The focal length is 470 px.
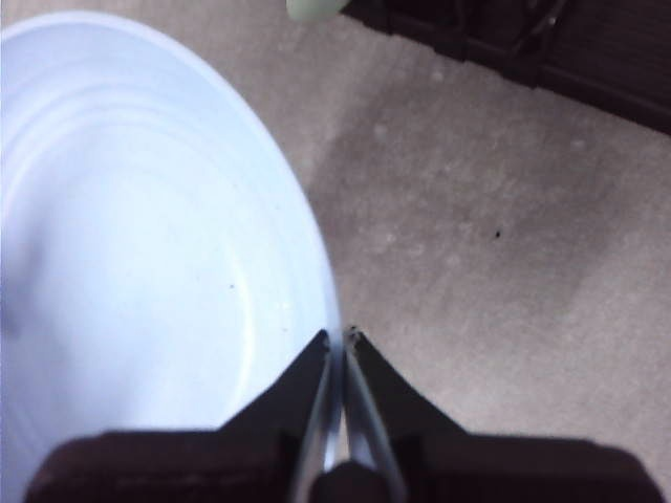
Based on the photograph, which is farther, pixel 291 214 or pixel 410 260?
pixel 410 260

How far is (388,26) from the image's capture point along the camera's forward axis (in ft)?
1.145

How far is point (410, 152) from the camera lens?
0.350 meters

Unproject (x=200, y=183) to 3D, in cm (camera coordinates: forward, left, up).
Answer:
(16.4, 4.9, 2.3)

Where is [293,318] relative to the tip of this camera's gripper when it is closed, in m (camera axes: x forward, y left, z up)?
(0.020, 0.016, 0.004)

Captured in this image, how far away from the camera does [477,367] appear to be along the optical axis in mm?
328

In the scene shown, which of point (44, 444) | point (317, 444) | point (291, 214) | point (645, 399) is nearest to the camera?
point (317, 444)

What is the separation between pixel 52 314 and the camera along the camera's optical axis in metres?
0.182

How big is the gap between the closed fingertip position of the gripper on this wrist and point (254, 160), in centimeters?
6.4

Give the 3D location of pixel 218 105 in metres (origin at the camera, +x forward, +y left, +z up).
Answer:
(0.148, 0.039, 0.045)

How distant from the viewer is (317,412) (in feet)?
0.302

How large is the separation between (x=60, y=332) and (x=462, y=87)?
0.290 metres

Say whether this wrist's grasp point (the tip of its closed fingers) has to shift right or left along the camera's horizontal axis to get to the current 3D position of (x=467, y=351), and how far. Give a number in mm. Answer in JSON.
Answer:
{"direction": "right", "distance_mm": 86}

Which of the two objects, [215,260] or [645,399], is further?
[645,399]

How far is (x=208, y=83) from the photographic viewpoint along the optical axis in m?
0.145

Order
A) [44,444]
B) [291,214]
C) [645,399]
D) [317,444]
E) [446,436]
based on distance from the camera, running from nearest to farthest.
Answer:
[446,436] → [317,444] → [291,214] → [44,444] → [645,399]

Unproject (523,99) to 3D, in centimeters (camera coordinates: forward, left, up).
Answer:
(32.4, -12.3, 10.3)

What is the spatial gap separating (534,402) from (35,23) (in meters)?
0.328

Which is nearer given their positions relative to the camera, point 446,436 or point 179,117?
point 446,436

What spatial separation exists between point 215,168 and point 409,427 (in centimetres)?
11.2

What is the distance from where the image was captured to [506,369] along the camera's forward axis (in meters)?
0.321

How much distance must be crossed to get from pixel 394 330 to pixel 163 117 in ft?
0.776

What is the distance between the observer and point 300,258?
149 mm

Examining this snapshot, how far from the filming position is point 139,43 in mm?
146

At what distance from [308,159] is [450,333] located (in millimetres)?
173

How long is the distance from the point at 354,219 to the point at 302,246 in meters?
0.218

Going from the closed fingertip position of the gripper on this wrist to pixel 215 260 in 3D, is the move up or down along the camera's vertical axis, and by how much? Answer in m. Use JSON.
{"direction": "up", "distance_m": 0.022}
